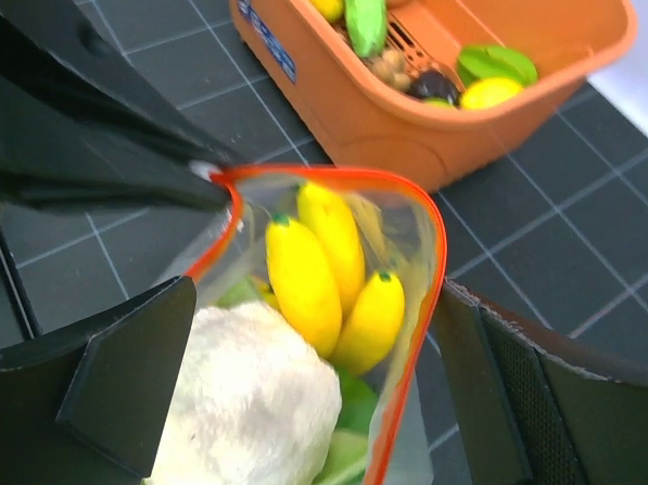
The depth at the surface at column 117, row 449 is 3.7 inches.
In the real scene, the surface at column 359, row 52 and the surface at column 68, row 175 are separated by 16.5 inches, point to point.
The surface at column 359, row 52 lies at roughly 18.6 inches from the camera.
